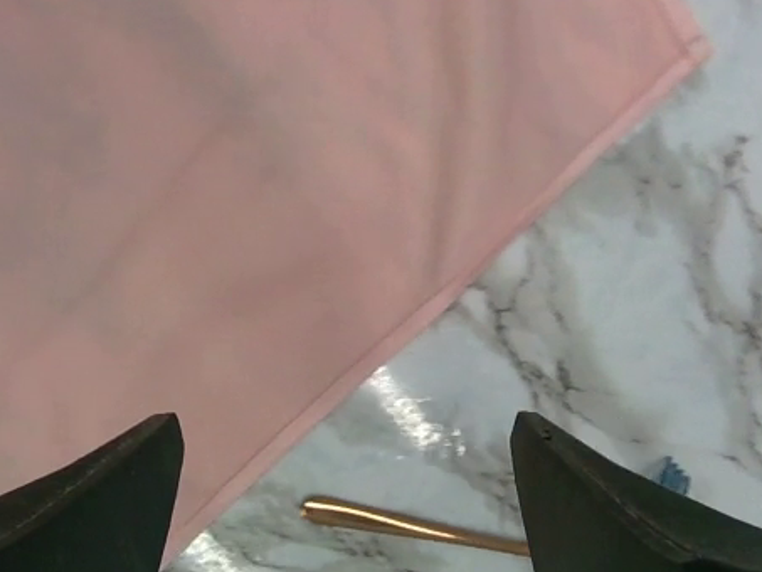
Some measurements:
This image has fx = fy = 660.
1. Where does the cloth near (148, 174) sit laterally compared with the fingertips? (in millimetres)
Left by 71 millimetres.
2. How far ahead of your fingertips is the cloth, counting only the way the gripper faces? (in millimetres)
112 millimetres.
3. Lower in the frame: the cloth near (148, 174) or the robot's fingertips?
The robot's fingertips.
